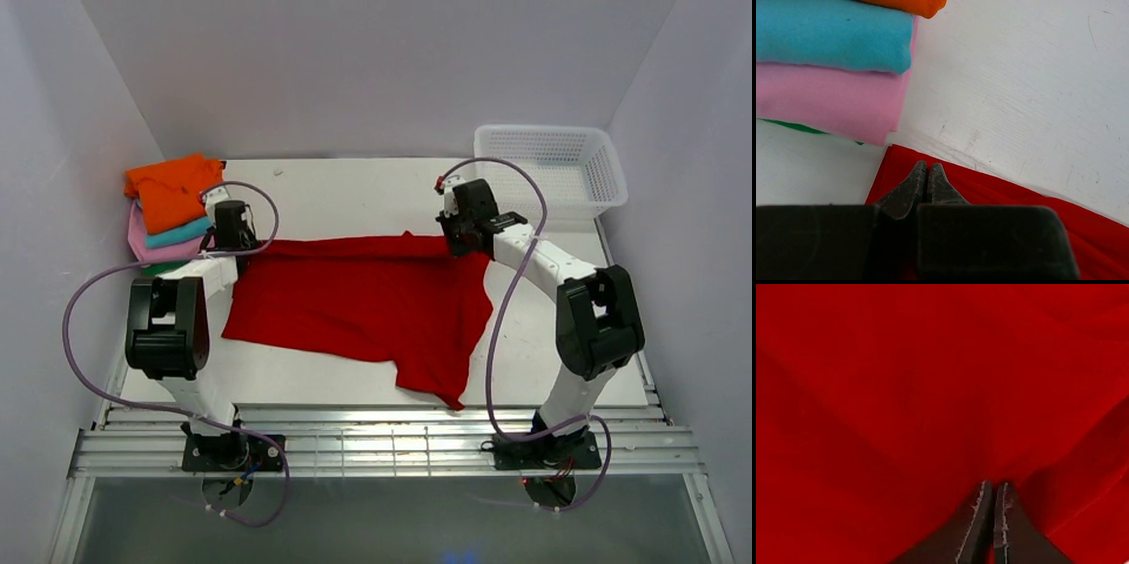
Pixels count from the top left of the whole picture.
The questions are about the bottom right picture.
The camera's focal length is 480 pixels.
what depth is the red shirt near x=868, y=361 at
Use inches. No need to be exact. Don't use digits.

eight inches

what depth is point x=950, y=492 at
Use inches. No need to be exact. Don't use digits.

nine inches

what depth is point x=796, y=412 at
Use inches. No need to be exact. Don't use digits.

nine inches

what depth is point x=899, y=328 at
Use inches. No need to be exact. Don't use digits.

eight inches

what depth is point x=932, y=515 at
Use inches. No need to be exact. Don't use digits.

nine inches

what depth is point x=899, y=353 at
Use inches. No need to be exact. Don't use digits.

eight inches

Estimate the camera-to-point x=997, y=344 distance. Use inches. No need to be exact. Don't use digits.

eight inches

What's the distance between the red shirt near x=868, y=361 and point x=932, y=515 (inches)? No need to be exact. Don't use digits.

three inches

